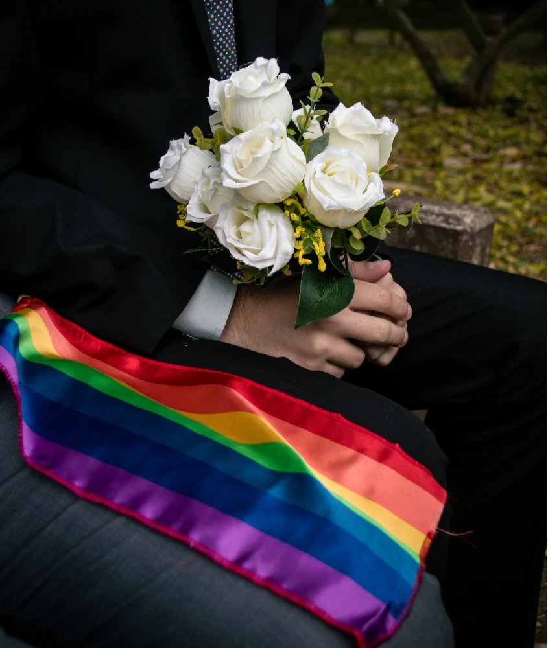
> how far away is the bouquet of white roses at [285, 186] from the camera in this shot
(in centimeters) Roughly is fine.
From the viewpoint of this photo, the bouquet of white roses at [285, 186] is 82 cm away.
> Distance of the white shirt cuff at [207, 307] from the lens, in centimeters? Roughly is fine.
The range from the camera to the white shirt cuff at [207, 307] is 94 cm.
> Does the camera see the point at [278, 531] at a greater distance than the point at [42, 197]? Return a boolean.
false
